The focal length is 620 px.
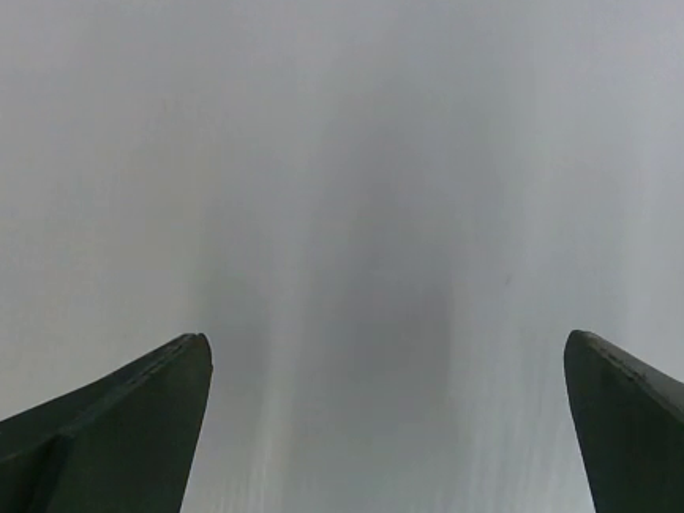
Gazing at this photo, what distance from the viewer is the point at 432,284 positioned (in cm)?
20.8

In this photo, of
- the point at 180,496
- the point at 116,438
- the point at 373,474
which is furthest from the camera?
the point at 373,474

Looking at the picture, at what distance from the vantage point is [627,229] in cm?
20.2

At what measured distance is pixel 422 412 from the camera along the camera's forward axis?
0.662 feet

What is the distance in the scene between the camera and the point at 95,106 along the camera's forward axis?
0.772ft

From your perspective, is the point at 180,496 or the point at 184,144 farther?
the point at 184,144

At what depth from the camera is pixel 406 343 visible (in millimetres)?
206

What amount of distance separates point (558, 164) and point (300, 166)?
90mm

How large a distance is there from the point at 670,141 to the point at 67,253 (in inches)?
8.49

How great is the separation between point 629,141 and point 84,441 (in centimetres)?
19.0

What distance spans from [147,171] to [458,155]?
11.2cm

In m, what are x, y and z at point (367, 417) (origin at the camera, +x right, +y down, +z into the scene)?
(0.009, 0.054, 0.204)

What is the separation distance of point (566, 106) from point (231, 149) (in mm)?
119

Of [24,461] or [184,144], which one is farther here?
[184,144]

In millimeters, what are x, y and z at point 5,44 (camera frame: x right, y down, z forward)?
(-129, -81, 244)

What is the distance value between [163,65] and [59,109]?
0.140ft

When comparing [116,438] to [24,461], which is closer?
[24,461]

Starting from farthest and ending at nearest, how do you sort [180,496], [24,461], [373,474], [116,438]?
[373,474] > [180,496] > [116,438] > [24,461]

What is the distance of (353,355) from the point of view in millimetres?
208

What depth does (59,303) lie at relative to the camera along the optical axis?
225 millimetres

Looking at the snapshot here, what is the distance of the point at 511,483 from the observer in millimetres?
194

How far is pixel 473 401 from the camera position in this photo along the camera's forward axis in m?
0.200

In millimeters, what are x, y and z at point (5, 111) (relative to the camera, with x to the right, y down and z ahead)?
(-126, -55, 240)
